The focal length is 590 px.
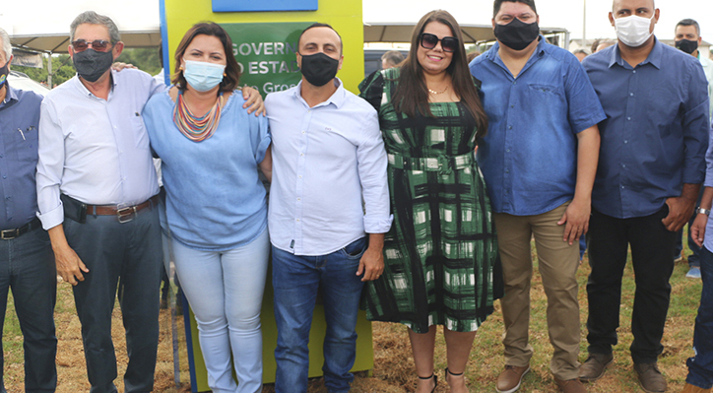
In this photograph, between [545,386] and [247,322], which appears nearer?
[247,322]

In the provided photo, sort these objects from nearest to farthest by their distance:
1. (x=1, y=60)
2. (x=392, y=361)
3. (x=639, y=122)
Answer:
(x=1, y=60), (x=639, y=122), (x=392, y=361)

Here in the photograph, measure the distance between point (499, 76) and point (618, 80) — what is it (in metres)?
0.70

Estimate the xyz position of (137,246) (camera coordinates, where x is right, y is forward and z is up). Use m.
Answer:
(-1.08, 2.88, -0.25)

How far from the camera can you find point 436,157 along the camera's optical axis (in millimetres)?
2907

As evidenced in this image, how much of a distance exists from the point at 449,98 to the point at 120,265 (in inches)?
71.8

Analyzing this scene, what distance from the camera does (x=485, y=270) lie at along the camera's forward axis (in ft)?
10.0

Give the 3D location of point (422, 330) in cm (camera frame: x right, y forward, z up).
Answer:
(34, 310, -68)

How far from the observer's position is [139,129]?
2.82 meters

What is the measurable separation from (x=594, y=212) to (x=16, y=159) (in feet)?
10.2

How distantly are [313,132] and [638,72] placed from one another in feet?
6.12

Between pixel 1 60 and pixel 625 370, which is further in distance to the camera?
pixel 625 370

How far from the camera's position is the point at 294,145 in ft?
9.14

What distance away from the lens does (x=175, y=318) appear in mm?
3565

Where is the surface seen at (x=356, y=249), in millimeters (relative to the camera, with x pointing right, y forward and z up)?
(0, 2894, -256)

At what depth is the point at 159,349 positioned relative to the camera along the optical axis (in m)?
4.49

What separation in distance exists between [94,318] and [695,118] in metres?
3.33

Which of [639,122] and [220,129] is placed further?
[639,122]

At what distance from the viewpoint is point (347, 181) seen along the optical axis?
2.81 m

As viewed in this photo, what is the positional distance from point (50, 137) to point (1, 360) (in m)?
1.23

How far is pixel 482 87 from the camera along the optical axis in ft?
10.5

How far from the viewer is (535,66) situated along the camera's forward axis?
124 inches

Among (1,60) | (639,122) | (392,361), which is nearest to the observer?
(1,60)
